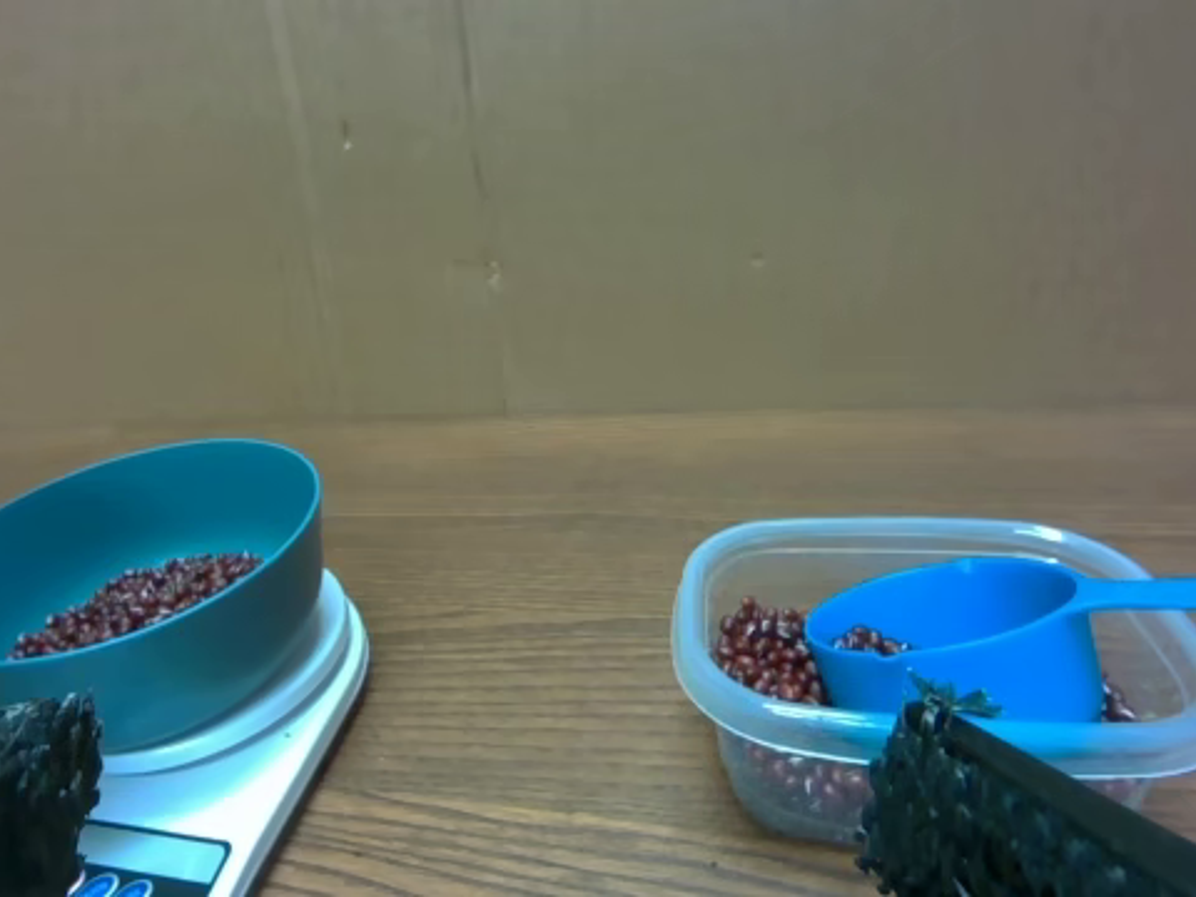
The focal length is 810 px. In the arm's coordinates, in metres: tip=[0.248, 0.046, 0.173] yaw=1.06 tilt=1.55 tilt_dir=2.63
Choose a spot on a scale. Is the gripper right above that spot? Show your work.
Scale: at (200, 796)
Spot straight below the gripper: below the picture
Gap right in the picture ≈ -0.135 m
Gap up in the picture ≈ 0.147 m
Picture right, in the arm's axes = (cos(yaw), sin(yaw)) = (cos(1.06), sin(1.06)) = (0.489, 0.872)
Picture up, in the arm's axes = (-sin(yaw), cos(yaw)) = (-0.872, 0.489)
Move = gap right × picture right + gap up × picture up = -0.135 × (0.489, 0.872) + 0.147 × (-0.872, 0.489) = (-0.194, -0.046) m
Target = tip + move = (0.248, 0.046) + (-0.194, -0.046) = (0.054, 0.000) m
Distance to move = √((-0.194)² + (-0.046)²) = 0.199 m
Lined up (within 0.02 m)? 0.199 ≥ 0.02, so no
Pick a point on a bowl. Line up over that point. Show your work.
Bowl: at (213, 497)
Spot straight below the gripper: below the picture
Gap right in the picture ≈ -0.162 m
Gap up in the picture ≈ 0.290 m
Picture right, in the arm's axes = (cos(yaw), sin(yaw)) = (cos(1.06), sin(1.06)) = (0.489, 0.872)
Picture up, in the arm's axes = (-sin(yaw), cos(yaw)) = (-0.872, 0.489)
Move = gap right × picture right + gap up × picture up = -0.162 × (0.489, 0.872) + 0.290 × (-0.872, 0.489) = (-0.332, 0.001) m
Target = tip + move = (0.248, 0.046) + (-0.332, 0.001) = (-0.084, 0.047) m
Distance to move = √((-0.332)² + 0.001²) = 0.332 m
Lined up before moving (within 0.02 m)? 0.332 ≥ 0.02, so no
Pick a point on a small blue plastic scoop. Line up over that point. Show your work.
Small blue plastic scoop: at (977, 594)
Spot straight below the gripper: below the picture
Gap right in the picture ≈ 0.166 m
Gap up in the picture ≈ 0.179 m
Picture right, in the arm's axes = (cos(yaw), sin(yaw)) = (cos(1.06), sin(1.06)) = (0.489, 0.872)
Picture up, in the arm's axes = (-sin(yaw), cos(yaw)) = (-0.872, 0.489)
Move = gap right × picture right + gap up × picture up = 0.166 × (0.489, 0.872) + 0.179 × (-0.872, 0.489) = (-0.075, 0.232) m
Target = tip + move = (0.248, 0.046) + (-0.075, 0.232) = (0.173, 0.278) m
Distance to move = √((-0.075)² + 0.232²) = 0.244 m
Lined up before moving (within 0.02 m)? 0.244 ≥ 0.02, so no
